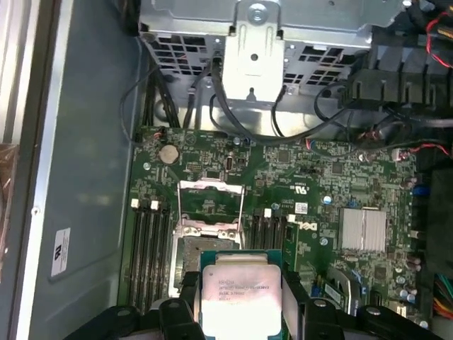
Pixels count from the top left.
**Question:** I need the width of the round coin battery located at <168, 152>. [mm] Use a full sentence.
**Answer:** The round coin battery located at <168, 152> measures 20 millimeters across.

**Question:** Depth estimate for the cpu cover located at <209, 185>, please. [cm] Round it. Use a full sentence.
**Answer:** The depth of the cpu cover located at <209, 185> is 30 centimeters.

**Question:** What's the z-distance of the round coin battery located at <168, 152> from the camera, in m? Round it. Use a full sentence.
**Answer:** Seen from the camera, the round coin battery located at <168, 152> lies at a depth of 0.30 meters.

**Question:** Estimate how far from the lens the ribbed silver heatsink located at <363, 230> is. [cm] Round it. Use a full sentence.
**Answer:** From the lens, the ribbed silver heatsink located at <363, 230> is about 29 centimeters away.

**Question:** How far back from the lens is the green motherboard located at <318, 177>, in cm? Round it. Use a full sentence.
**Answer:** Seen from the camera, the green motherboard located at <318, 177> lies at a depth of 30 centimeters.

